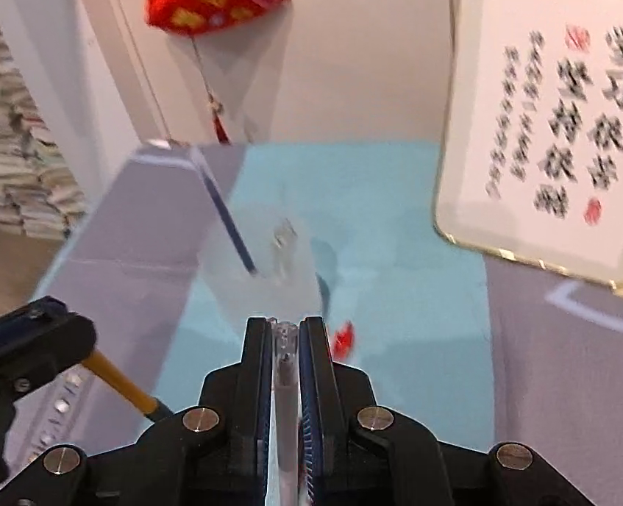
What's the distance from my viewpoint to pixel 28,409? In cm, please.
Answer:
32.2 centimetres
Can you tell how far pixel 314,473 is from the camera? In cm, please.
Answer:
7.4 centimetres
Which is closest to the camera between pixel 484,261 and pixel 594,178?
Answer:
pixel 594,178
